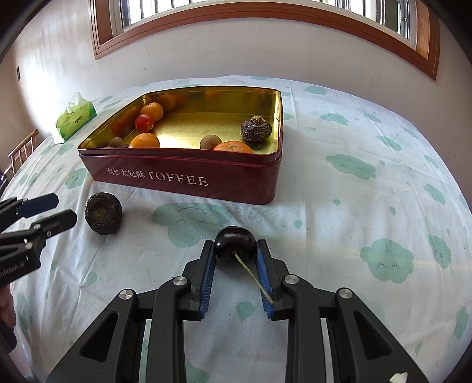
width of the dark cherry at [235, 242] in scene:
2.7 cm.
